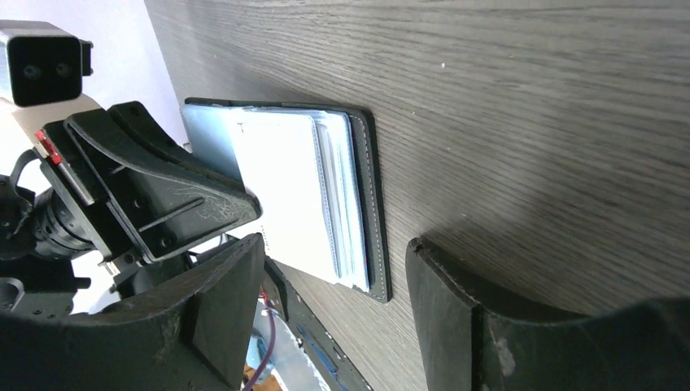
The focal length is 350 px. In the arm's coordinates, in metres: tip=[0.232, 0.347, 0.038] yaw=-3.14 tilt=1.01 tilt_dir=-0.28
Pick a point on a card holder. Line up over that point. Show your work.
Card holder: at (363, 126)
Where the gripper would land: (377, 222)
Offset right in the image ≈ -0.012 m
Offset up in the image ≈ 0.043 m
Image right, in the arm's axes = (cos(yaw), sin(yaw)) = (cos(-3.14), sin(-3.14)) = (-1.000, -0.002)
Image up, in the arm's axes = (-sin(yaw), cos(yaw)) = (0.002, -1.000)
Move = offset right × image right + offset up × image up = -0.012 × (-1.000, -0.002) + 0.043 × (0.002, -1.000) = (0.012, -0.043) m
New position = tip + move = (0.232, 0.347) + (0.012, -0.043) = (0.244, 0.304) m
Length of the move = √(0.012² + (-0.043)²) = 0.045 m
Lined up to begin with (within 0.02 m)? 0.045 ≥ 0.02, so no
